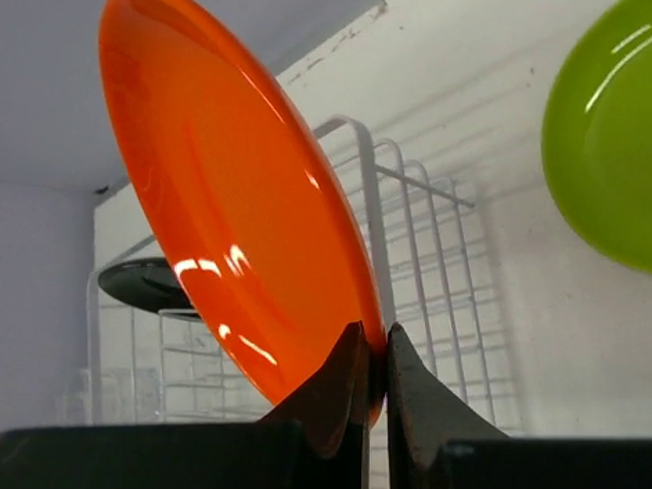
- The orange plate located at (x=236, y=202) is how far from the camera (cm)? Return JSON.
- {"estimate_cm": 20.5}
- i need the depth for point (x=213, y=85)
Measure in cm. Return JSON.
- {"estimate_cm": 17.4}
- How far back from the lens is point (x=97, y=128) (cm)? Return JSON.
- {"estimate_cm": 69.1}
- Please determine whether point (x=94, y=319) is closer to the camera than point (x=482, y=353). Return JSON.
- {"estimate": false}
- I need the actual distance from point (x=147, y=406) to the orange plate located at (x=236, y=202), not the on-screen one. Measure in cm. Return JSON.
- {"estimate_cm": 58.7}
